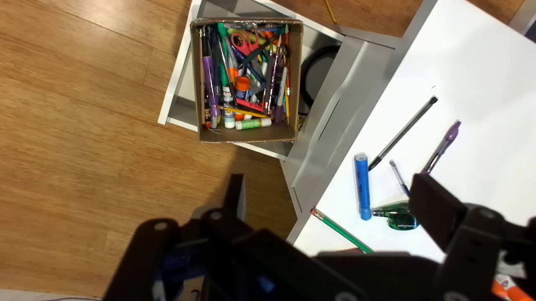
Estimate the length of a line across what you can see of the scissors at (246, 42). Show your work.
Real size ≈ 5.1 cm
Opposite edges: (234, 46), (259, 38)
Size in pixels = √((259 - 234)² + (46 - 38)²) = 26 px
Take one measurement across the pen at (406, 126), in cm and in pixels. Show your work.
Real size ≈ 13.8 cm
Opposite edges: (368, 168), (435, 97)
Size in pixels = √((435 - 368)² + (168 - 97)²) = 98 px
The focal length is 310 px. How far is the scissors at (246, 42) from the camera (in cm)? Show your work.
Depth = focal length · real size / size in pixels = 310 · 5.1 / 26 = 60.8 cm
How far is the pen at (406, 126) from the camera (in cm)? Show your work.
Depth = focal length · real size / size in pixels = 310 · 13.8 / 98 = 43.7 cm
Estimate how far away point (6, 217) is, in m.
1.256
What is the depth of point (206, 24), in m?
0.544
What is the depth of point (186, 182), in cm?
128.5
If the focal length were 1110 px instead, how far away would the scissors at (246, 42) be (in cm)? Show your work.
Depth = focal length · real size / size in pixels = 1110 · 5.1 / 26 = 217.7 cm
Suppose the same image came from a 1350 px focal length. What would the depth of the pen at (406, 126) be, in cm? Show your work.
Depth = focal length · real size / size in pixels = 1350 · 13.8 / 98 = 190.1 cm
